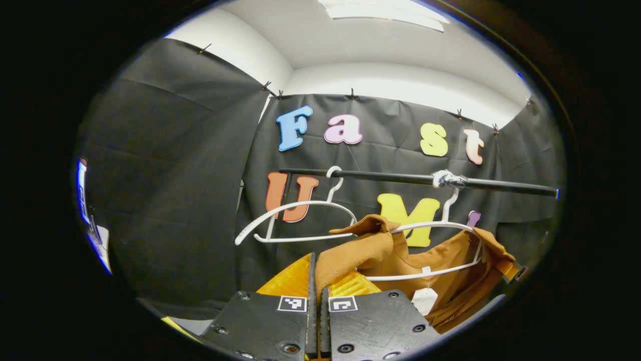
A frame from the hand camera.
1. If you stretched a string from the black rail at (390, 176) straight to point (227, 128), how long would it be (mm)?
952mm
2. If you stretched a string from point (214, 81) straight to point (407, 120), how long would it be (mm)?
1246mm
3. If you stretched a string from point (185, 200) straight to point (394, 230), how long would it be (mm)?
912mm
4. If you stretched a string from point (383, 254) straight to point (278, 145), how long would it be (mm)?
973mm
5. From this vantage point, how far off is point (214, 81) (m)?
0.645m
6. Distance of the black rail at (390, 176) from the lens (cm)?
25.8cm
